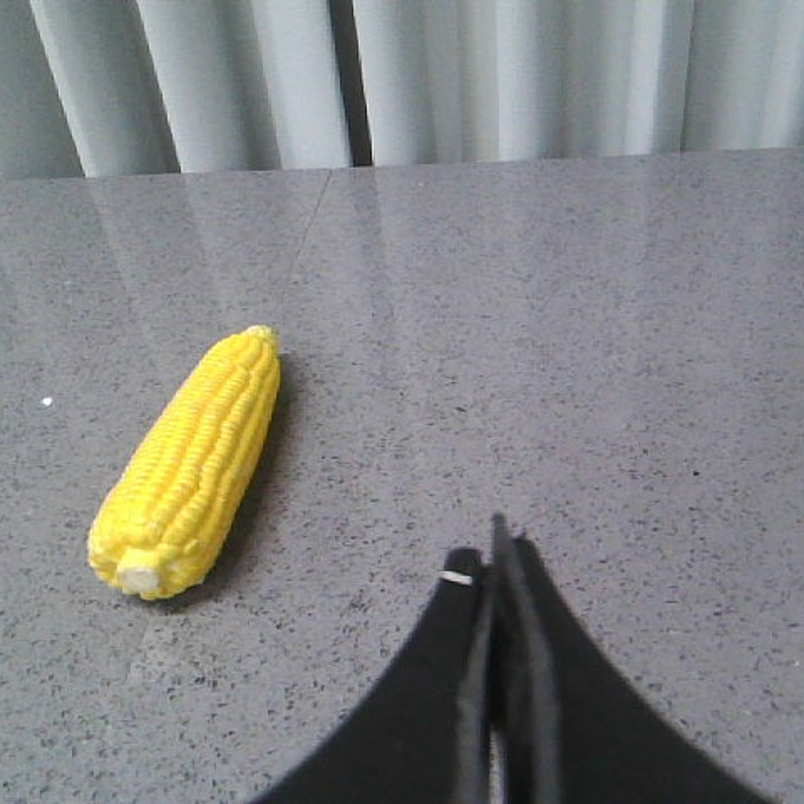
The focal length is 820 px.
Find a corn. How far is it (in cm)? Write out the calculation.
Position in the image: (159, 528)
Endpoints: (147, 436), (246, 485)
Size in pixels = sqrt((246 - 147)^2 + (485 - 436)^2) = 110 px
Actual size ≈ 4.6 cm
Depth = focal length * actual size / size in pixels = 820 * 4.6 / 110 = 34.3 cm
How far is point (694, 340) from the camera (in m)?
0.482
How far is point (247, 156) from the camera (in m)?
0.754
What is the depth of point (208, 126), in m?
0.725
